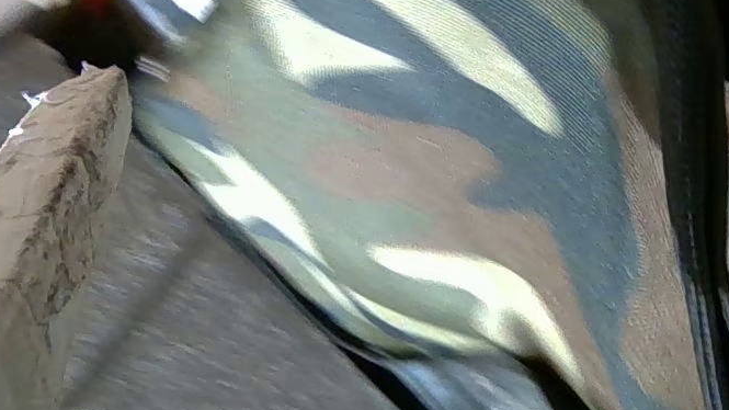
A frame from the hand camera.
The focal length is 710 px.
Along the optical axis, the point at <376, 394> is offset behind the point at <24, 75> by 168 millimetres.
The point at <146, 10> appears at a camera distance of 650 millimetres.
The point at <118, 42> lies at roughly 693 millimetres from the camera.
